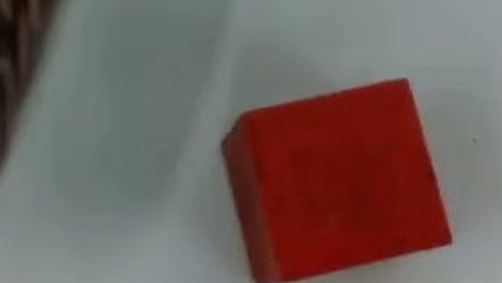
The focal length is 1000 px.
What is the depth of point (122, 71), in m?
0.323
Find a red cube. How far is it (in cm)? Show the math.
Location: (341, 178)
Edge pixels: (313, 98), (354, 266)
Size in pixels = sqrt((354 - 313)^2 + (266 - 98)^2) = 173 px
Physical size: about 4.7 cm
Depth = focal length * physical size / size in pixels = 1000 * 4.7 / 173 = 27.2 cm
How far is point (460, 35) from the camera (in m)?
0.334
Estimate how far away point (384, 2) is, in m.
0.334
